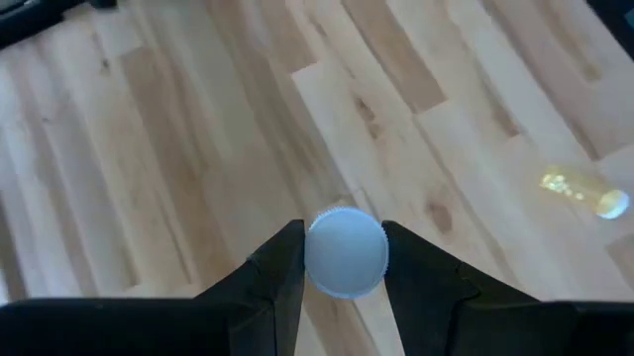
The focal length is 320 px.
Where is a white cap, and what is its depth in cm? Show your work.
Location: (345, 252)
Edge pixels: (346, 207), (346, 299)
Span in the image = 299 - 207 = 92 px
Actual span ≈ 2.7 cm
Depth = focal length × actual span / span in the image = 320 × 2.7 / 92 = 9.4 cm
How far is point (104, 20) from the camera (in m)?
0.37
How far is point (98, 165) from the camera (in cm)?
33.5
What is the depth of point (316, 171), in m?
0.32
